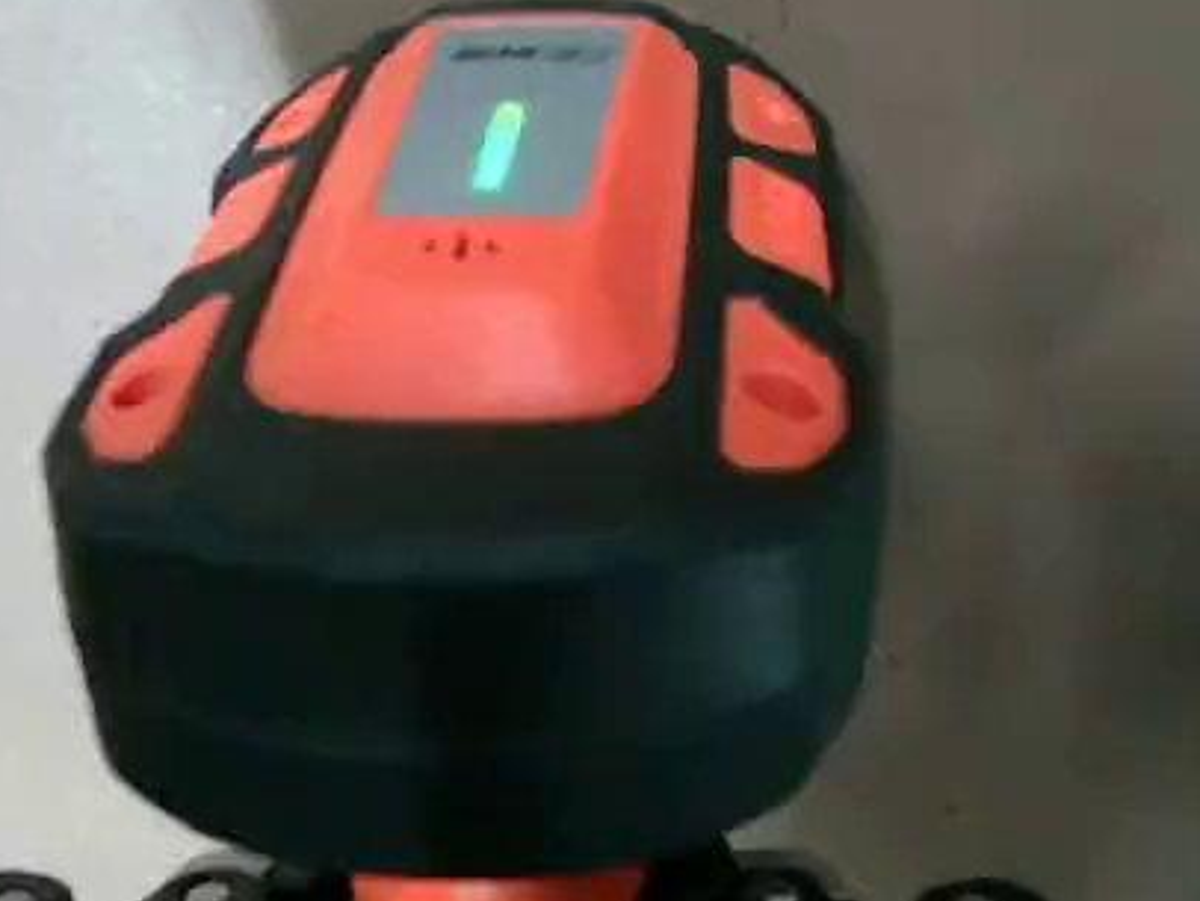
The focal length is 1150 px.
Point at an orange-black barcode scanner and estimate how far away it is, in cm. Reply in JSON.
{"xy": [468, 485], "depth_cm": 7.2}
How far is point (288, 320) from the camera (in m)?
0.085
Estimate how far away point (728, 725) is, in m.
0.075
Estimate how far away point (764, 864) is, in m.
0.118
